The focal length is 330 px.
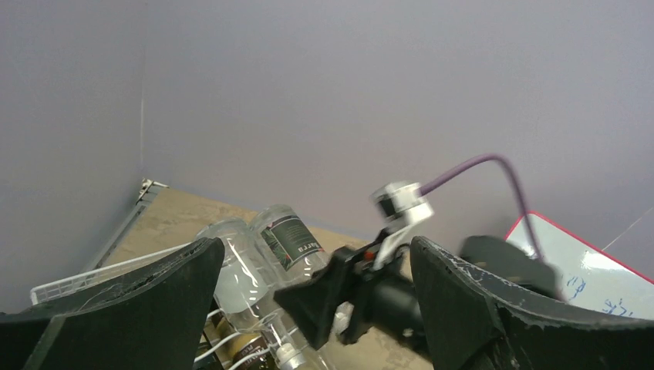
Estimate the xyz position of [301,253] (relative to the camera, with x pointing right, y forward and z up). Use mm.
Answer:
(-46, 499, -98)

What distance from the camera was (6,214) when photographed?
1.311 feet

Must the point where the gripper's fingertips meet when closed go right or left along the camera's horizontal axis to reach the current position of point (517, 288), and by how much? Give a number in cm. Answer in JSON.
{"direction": "right", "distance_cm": 5.8}

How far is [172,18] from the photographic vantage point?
58.5 centimetres

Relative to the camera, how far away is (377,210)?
823mm

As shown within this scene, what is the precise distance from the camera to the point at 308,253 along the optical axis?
0.50 m

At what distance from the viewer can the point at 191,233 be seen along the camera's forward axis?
704 millimetres

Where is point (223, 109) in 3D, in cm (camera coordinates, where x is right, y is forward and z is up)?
(-22.4, 68.1, 16.1)

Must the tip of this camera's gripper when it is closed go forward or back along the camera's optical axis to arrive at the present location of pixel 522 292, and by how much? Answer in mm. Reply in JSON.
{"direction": "back", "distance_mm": 64}

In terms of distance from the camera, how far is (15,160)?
38.8 cm

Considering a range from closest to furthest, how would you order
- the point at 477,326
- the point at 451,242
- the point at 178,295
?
the point at 477,326
the point at 178,295
the point at 451,242

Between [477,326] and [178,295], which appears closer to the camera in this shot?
[477,326]

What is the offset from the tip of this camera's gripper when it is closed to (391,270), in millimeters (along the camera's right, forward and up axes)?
(62, 157, -51)

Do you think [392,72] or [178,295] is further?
[392,72]

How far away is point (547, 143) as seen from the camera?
709mm

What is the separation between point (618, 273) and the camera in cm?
67.5

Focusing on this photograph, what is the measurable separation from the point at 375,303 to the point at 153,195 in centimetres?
66.1

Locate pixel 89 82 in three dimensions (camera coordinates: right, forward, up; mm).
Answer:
(-356, 480, 156)

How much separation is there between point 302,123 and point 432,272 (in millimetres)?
608

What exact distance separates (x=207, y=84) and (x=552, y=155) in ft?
2.46

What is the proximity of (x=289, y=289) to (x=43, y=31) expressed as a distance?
0.40 m

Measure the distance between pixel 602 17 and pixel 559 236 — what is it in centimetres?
43.2

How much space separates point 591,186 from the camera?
772mm

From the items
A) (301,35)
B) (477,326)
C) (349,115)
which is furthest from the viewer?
(349,115)

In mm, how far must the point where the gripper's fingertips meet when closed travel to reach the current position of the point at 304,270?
362

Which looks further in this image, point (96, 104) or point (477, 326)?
point (96, 104)

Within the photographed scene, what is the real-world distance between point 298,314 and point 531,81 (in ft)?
2.02
